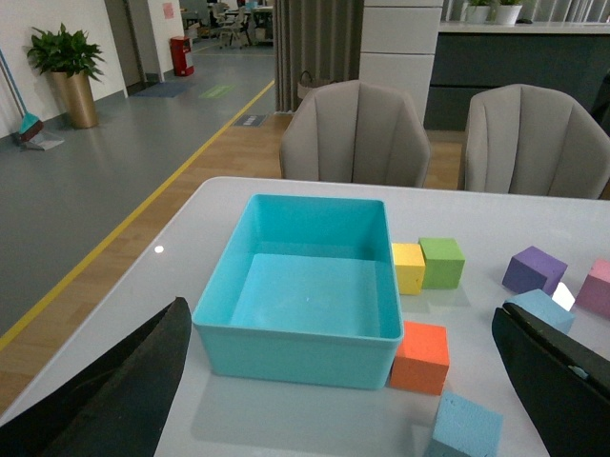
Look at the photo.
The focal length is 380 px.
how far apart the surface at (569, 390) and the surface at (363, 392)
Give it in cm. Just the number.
41.3
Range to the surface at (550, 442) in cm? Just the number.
8.2
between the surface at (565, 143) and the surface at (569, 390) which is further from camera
surface at (565, 143)
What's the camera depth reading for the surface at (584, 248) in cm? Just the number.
71.7
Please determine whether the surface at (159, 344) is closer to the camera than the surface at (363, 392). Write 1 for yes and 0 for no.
1
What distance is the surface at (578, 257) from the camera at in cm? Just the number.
69.1
